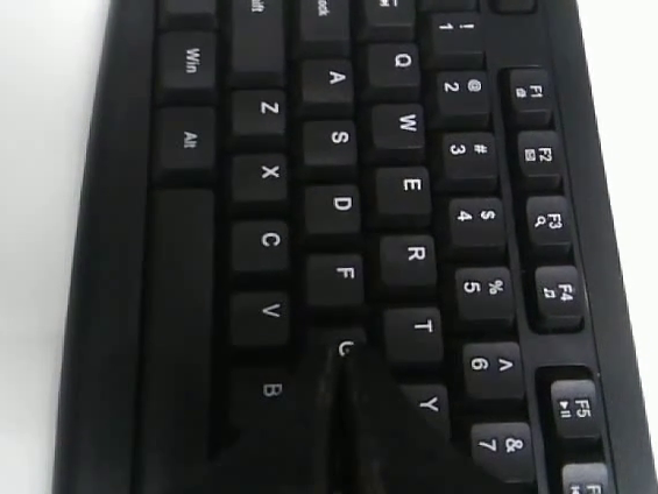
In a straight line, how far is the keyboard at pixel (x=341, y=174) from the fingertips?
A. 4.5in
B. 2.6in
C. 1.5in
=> B
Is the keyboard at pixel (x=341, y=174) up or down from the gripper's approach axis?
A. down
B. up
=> B
